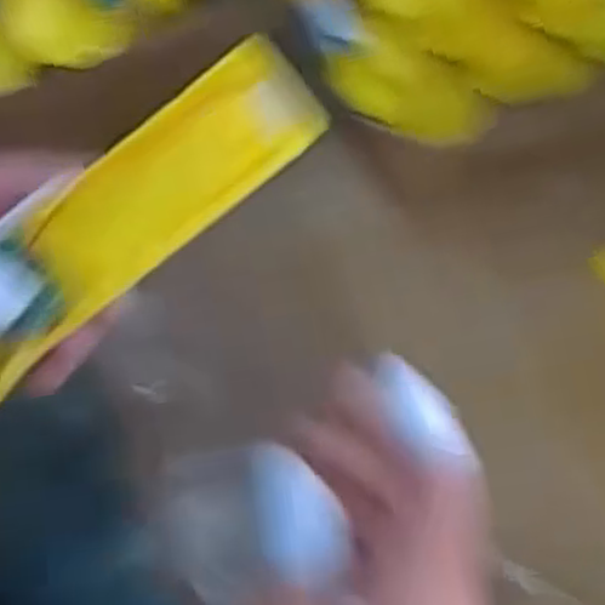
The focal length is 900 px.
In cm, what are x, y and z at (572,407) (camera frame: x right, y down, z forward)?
(15.6, 6.1, 52.6)

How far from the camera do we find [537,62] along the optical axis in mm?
526

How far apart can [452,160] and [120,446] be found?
244 mm

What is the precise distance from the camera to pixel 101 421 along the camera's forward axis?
1.624 feet

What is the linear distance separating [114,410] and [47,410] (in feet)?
0.119

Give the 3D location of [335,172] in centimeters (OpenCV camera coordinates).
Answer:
(1.8, -7.3, 50.1)

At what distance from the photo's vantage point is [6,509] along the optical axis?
0.478m

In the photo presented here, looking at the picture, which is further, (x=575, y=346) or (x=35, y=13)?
(x=575, y=346)

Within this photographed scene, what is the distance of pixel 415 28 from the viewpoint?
0.487 meters

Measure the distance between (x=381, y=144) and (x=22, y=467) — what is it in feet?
0.863

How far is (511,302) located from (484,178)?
0.255 ft

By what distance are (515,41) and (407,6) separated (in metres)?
0.073

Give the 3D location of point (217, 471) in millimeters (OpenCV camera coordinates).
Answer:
(-47, 93, 494)

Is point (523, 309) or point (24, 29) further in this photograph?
point (523, 309)

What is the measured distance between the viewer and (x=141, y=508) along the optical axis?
0.488m

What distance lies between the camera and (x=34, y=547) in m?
0.477

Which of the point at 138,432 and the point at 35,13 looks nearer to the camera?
the point at 35,13

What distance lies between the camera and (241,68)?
303 millimetres

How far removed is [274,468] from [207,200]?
94 millimetres

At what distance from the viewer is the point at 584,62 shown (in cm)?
54.4

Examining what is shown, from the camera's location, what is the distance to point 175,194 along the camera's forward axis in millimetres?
302
